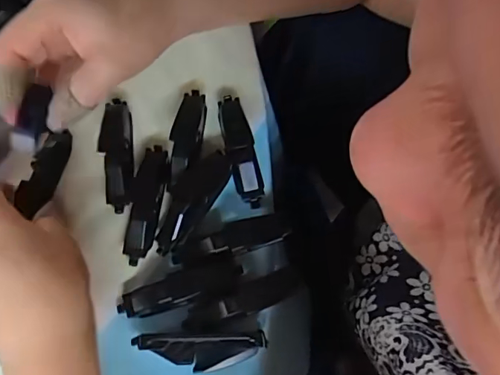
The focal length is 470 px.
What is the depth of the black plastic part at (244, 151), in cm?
32.3
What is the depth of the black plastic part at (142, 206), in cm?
31.8
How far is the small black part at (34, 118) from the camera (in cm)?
28.5
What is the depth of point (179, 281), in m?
0.288
